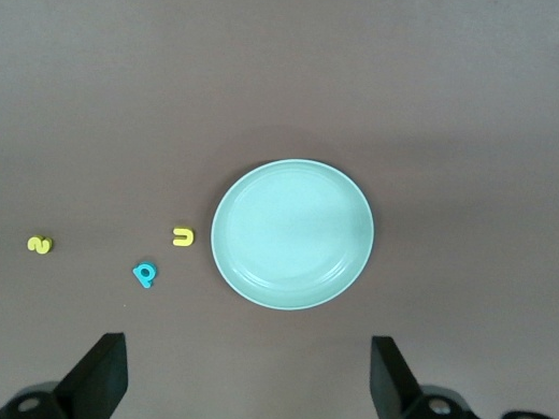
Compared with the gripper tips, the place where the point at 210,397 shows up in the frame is lower.
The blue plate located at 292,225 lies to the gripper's right.
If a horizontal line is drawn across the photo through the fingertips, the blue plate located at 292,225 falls above it.
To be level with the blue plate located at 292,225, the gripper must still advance 0.360 m.
